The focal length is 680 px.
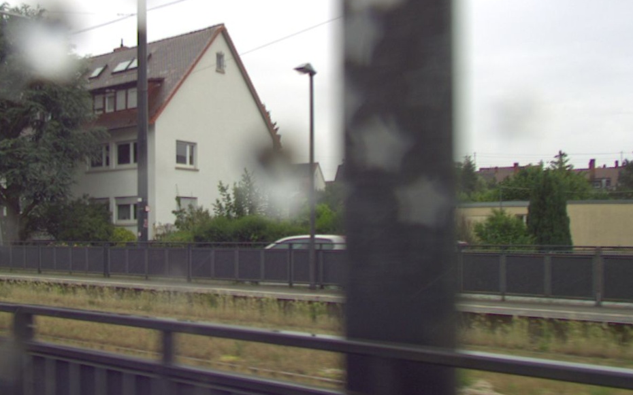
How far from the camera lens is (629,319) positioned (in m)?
9.44

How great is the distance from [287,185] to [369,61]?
4163 centimetres

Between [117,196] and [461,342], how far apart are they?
86.7 feet

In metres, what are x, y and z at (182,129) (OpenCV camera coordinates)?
(-6.74, -3.36, 33.71)

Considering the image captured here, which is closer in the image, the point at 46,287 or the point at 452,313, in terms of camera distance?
the point at 452,313

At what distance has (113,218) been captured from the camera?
33.0 m

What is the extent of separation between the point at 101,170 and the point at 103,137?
131 inches

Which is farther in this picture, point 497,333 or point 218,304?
point 218,304

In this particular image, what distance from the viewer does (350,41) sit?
1.75 meters

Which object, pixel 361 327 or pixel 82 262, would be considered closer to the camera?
pixel 361 327

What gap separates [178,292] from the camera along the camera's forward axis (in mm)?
12917

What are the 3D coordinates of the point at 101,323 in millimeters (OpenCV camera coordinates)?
(-3387, 1941, 10308)

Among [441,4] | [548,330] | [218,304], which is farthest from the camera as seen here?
[218,304]

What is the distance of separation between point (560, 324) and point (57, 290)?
33.2ft

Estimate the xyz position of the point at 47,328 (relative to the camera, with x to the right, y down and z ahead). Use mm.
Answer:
(-4040, 1933, 9701)

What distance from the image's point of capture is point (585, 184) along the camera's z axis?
63.5 metres

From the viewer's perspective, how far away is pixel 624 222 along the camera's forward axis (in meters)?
44.3

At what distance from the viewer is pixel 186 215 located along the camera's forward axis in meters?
28.2

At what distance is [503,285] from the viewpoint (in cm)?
1261

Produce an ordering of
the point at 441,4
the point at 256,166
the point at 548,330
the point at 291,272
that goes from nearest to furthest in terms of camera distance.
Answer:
the point at 441,4 < the point at 548,330 < the point at 291,272 < the point at 256,166

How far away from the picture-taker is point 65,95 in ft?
97.0

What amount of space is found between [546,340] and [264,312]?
14.6 feet

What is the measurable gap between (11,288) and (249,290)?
631 cm
